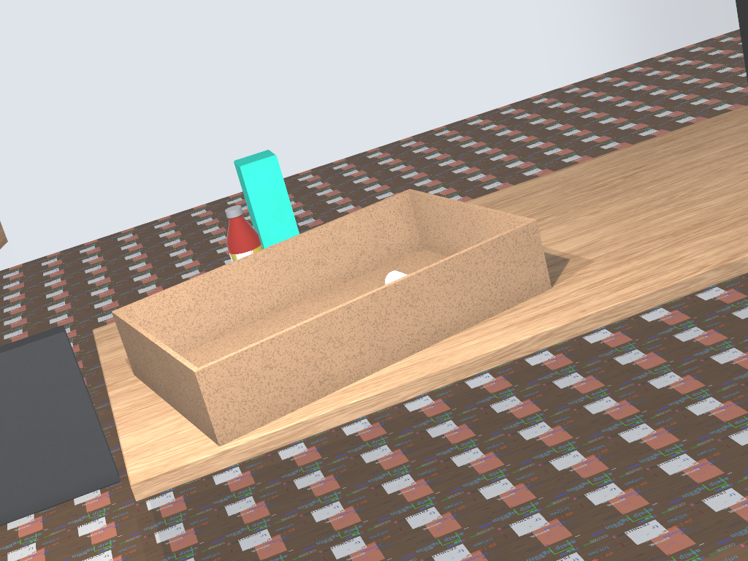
the spot at pixel (x=120, y=360) to the spot at pixel (x=296, y=298) dist (metres):
0.3
proximity winner the spot at pixel (x=515, y=186) vs the spot at pixel (x=120, y=360):
spot at pixel (x=120, y=360)
depth to the spot at pixel (x=296, y=298) (metres):
2.2
the spot at pixel (x=127, y=256) depth estimate (metres):
5.9
